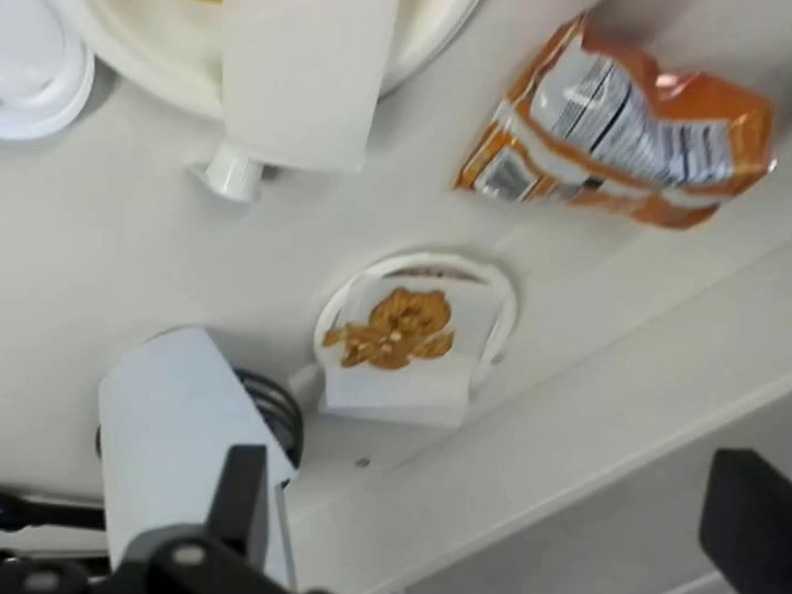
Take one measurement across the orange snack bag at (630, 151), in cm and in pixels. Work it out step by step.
Actual size ≈ 13.9 cm
Endpoints: (507, 95), (730, 198)
Size in the image = √((730 − 507)² + (198 − 95)²) = 246 px
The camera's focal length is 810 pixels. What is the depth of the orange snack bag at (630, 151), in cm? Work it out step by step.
Depth = focal length × actual size / size in the image = 810 × 13.9 / 246 = 45.8 cm
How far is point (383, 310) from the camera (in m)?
0.574
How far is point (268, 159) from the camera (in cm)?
45.5
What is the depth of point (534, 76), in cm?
44.8
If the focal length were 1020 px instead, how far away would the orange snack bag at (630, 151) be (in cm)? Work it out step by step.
Depth = focal length × actual size / size in the image = 1020 × 13.9 / 246 = 57.6 cm
